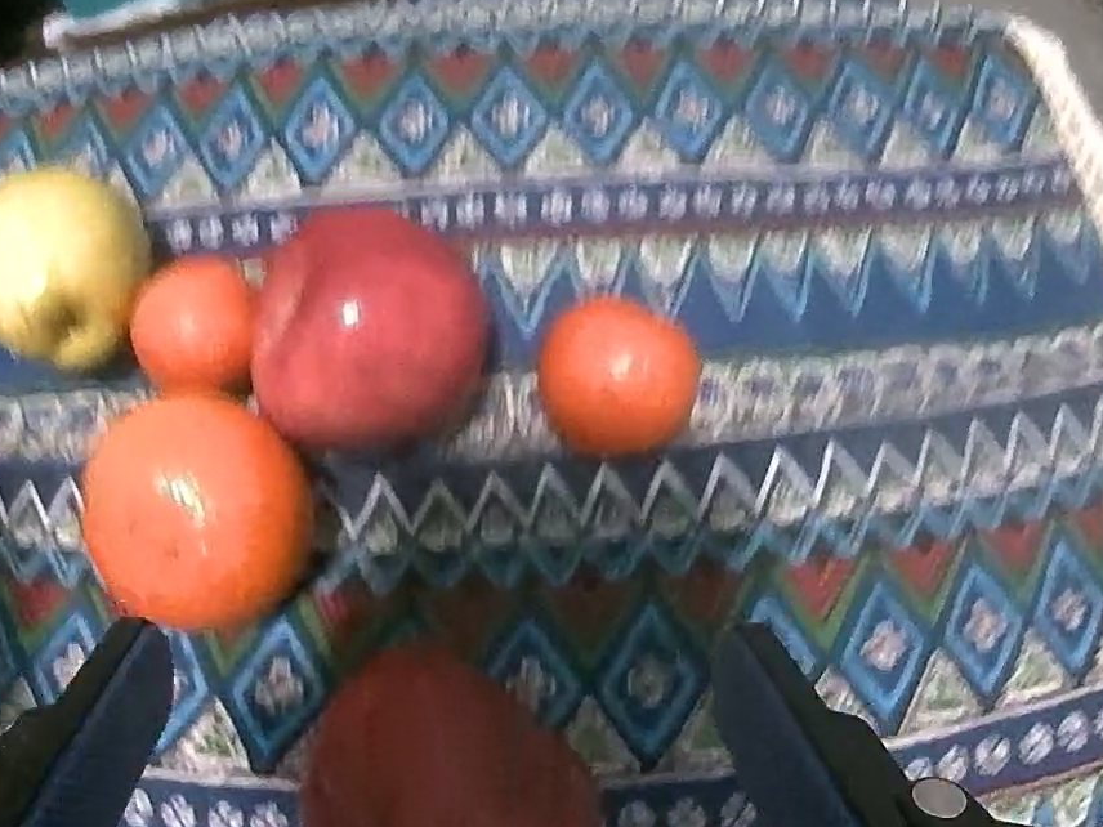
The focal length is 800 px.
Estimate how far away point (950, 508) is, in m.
0.21
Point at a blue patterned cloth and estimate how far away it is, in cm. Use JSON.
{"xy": [925, 416], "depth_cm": 22.7}
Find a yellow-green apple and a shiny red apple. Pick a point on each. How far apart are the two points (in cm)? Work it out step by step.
Yellow-green apple: at (56, 268), depth ~ 22.4 cm
Shiny red apple: at (367, 327), depth ~ 19.9 cm
Difference in the image plane ~ 10.4 cm
Depth difference = 22.4 - 19.9 = 2.5 cm
Straight-line distance = sqrt(difference in the image plane**2 + depth difference**2) = sqrt(10.4**2 + 2.5**2) = 10.7 cm
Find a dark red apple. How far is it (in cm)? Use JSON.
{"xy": [454, 803], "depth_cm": 14.2}
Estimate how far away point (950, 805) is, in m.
0.07
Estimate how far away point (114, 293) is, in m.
0.24
